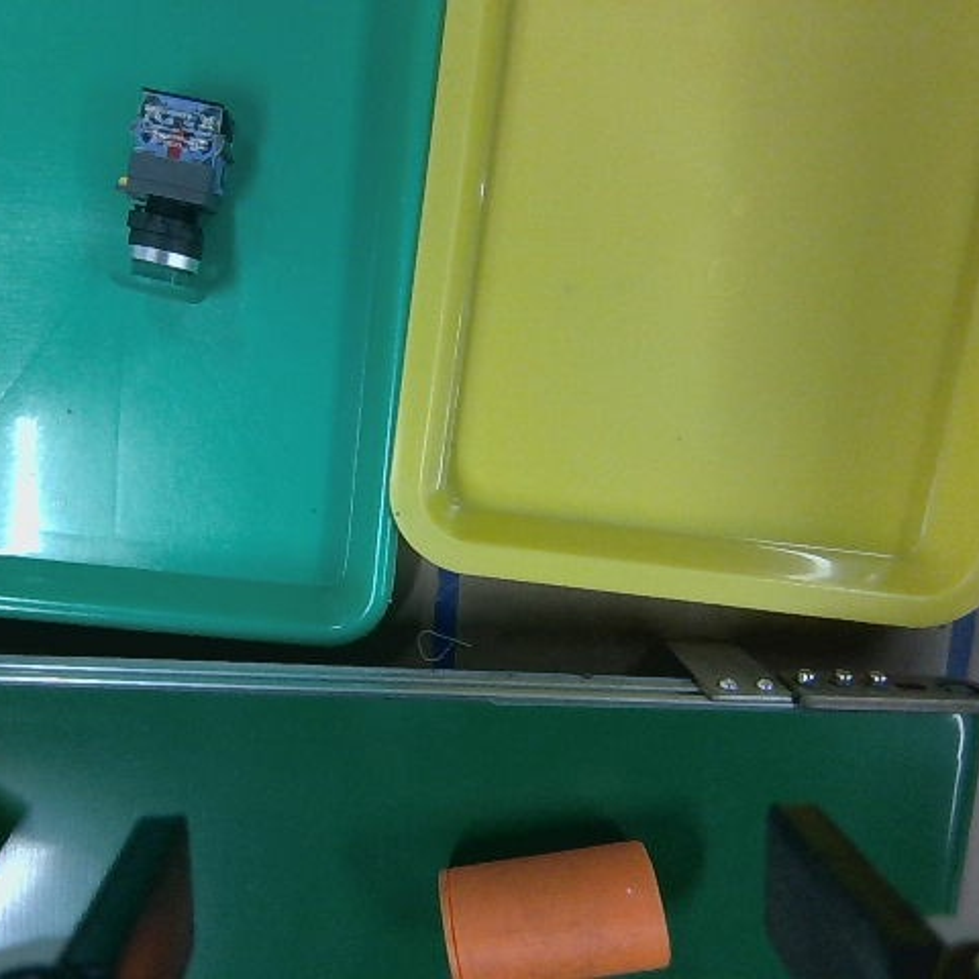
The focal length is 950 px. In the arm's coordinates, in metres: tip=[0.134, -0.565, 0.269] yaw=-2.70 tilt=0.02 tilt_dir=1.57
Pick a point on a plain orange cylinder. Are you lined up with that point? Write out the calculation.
Plain orange cylinder: at (576, 912)
Spot straight below the gripper: (438, 561)
Error right in the image ~ 0.048 m
Error up in the image ~ -0.125 m
Image right, in the arm's axes = (cos(yaw), sin(yaw)) = (cos(-2.70), sin(-2.70)) = (-0.904, -0.427)
Image up, in the arm's axes = (-sin(yaw), cos(yaw)) = (0.427, -0.904)
Move = error right * image right + error up * image up = 0.048 * (-0.904, -0.427) + (-0.125) * (0.427, -0.904) = (-0.097, 0.093) m
New position = tip + move = (0.134, -0.565) + (-0.097, 0.093) = (0.037, -0.472) m
Distance to move = sqrt((-0.097)**2 + 0.093**2) = 0.134 m
Lined up (within 0.02 m)? 0.134 >= 0.02, so no
